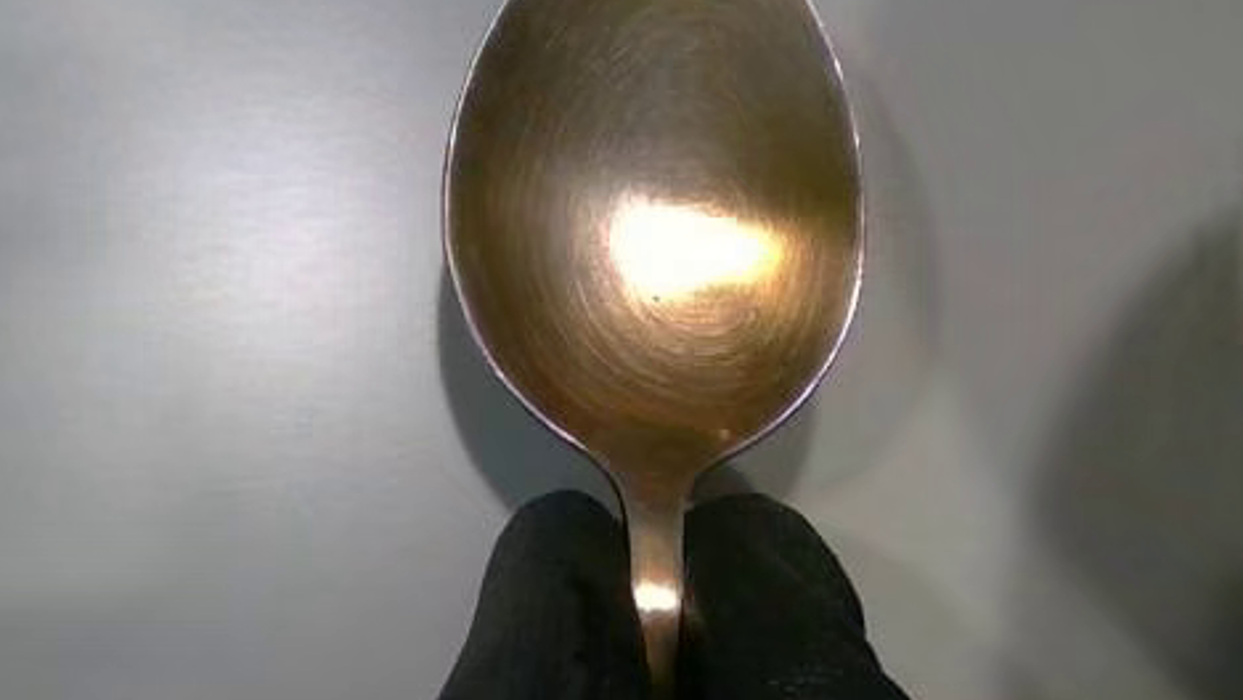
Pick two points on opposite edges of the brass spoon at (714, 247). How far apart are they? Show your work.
Real size ≈ 4.3 cm
Edge pixels: (491, 364), (859, 171)
Apparent size = √((859 − 491)² + (364 − 171)²) = 416 px
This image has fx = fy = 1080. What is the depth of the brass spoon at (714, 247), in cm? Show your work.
Depth = focal length × real size ÷ apparent size = 1080 × 4.3 ÷ 416 = 11.2 cm
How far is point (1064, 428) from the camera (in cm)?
12.3
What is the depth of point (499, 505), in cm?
11.8
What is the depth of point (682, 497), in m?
0.100
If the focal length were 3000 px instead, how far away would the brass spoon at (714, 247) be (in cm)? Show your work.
Depth = focal length × real size ÷ apparent size = 3000 × 4.3 ÷ 416 = 31.0 cm
